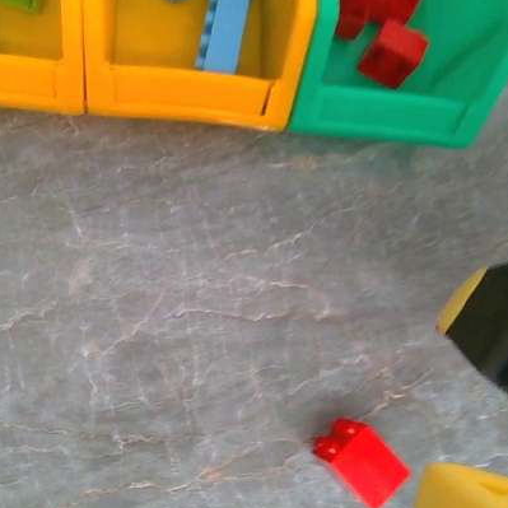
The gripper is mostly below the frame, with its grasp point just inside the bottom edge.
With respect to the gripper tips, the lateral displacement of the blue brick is 1.4 centimetres to the right.
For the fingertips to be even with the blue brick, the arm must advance 27.2 centimetres.
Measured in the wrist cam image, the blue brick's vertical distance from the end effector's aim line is 8.7 centimetres up.
